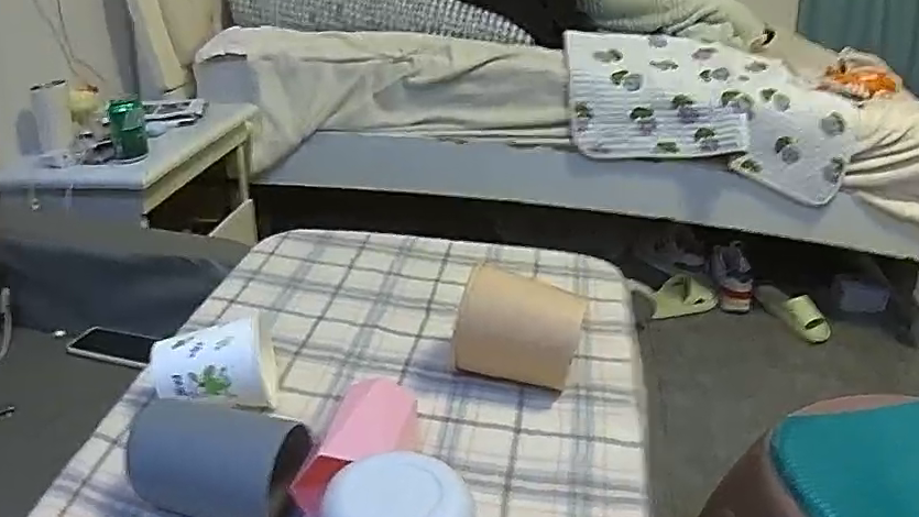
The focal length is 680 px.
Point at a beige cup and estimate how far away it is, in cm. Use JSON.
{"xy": [513, 328], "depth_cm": 48.3}
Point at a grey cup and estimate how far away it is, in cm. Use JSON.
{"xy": [207, 466], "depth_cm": 36.6}
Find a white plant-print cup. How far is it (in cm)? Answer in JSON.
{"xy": [216, 361], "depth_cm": 45.9}
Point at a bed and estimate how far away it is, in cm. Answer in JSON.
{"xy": [448, 92], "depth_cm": 143.1}
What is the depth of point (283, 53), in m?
1.465
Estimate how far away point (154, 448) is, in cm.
37.6
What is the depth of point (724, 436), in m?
1.221
